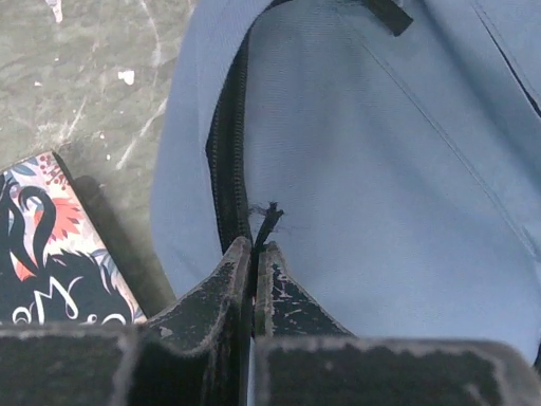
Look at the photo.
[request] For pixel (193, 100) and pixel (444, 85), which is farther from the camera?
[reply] pixel (444, 85)
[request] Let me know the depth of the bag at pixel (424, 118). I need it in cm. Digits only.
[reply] 26.6
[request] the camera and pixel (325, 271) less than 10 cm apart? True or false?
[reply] false
